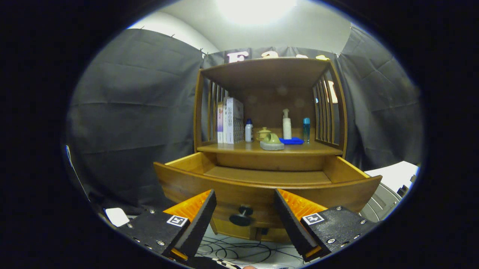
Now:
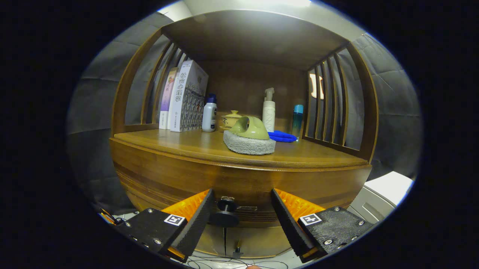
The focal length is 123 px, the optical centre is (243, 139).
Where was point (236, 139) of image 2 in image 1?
[266, 144]
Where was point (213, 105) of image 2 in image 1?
[250, 125]
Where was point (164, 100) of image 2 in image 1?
[219, 124]
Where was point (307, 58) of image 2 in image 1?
[307, 80]
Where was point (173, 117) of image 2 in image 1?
[228, 136]
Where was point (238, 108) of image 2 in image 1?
[267, 125]
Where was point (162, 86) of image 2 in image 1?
[215, 115]
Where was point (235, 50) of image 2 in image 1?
[257, 83]
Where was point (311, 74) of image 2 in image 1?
[314, 90]
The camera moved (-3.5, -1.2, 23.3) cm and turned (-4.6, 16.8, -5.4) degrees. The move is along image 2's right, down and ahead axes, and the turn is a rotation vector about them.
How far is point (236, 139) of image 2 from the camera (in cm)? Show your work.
In image 1: (266, 144)
Lens distortion: small
Without the rotation = (266, 144) rotated by (4.6, -16.8, 5.4) degrees = (230, 134)
Disparity in x = 230 − 236 = -6 px, too small to triangulate
Depth by eye ≈ 17.3 cm
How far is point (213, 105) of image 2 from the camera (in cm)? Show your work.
In image 1: (250, 125)
Lens distortion: too large to triangulate
Depth by eye ≈ 36.1 cm
